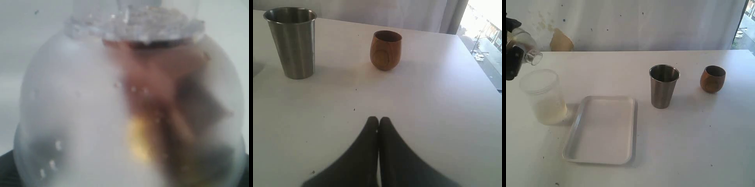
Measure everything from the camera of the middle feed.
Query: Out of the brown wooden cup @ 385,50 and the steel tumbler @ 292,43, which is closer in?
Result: the steel tumbler
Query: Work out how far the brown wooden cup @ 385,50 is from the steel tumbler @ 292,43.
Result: 7.3 inches
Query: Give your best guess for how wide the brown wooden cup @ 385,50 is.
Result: 2.8 inches
